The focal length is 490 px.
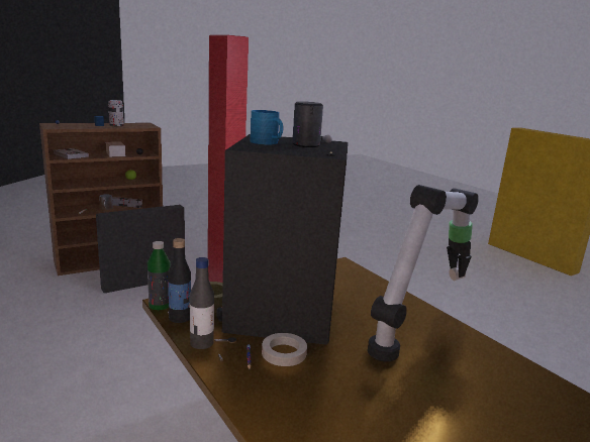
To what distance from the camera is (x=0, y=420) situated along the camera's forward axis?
1.778 meters

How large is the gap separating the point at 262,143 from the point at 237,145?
72mm

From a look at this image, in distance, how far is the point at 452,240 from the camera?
55.82 inches

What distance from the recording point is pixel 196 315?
119.4cm

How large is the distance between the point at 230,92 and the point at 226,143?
25.7 centimetres

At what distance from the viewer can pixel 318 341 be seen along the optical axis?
127.7cm

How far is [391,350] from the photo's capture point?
1209 millimetres

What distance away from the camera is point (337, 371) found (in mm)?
1167

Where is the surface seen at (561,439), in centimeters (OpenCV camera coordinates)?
(54.6, 44.9, 99.3)

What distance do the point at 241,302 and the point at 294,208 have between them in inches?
11.55

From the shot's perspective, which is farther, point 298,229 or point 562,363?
point 562,363

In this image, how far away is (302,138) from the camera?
49.16 inches

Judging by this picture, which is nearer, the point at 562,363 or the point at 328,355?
the point at 328,355

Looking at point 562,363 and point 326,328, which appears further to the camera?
point 562,363

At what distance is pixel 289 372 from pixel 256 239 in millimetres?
330

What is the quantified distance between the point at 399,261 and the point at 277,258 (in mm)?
303

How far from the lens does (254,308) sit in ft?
4.161

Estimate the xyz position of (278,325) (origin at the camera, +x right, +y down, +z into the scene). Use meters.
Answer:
(-0.044, 0.274, 1.276)

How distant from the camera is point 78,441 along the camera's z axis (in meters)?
1.704

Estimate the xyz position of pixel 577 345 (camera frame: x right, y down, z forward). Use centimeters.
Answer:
(147.0, 64.9, 252.1)

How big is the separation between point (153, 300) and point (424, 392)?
0.771m
